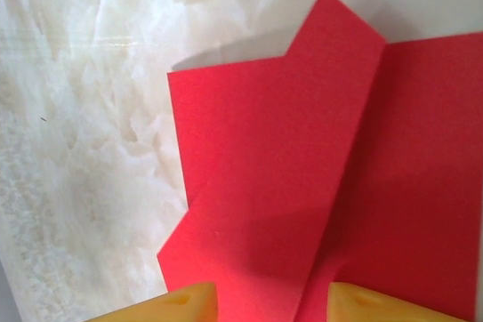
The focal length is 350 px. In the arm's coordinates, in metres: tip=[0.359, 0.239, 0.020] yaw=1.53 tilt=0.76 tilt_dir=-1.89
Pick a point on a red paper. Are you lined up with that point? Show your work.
Red paper: pixel (250, 231)
Spot straight below the gripper: (293, 285)
Offset right in the image ≈ -0.016 m
Offset up in the image ≈ 0.012 m
Image right, in the arm's axes = (cos(yaw), sin(yaw)) = (cos(1.53), sin(1.53)) = (0.041, 0.999)
Image up, in the arm's axes = (-sin(yaw), cos(yaw)) = (-0.999, 0.041)
Move = offset right × image right + offset up × image up = -0.016 × (0.041, 0.999) + 0.012 × (-0.999, 0.041) = (-0.013, -0.015) m
New position = tip + move = (0.359, 0.239) + (-0.013, -0.015) = (0.346, 0.224) m
Length of the move = √((-0.013)² + (-0.015)²) = 0.01985 m
Lined up (within 0.02 m)? 0.01985 < 0.02, so yes
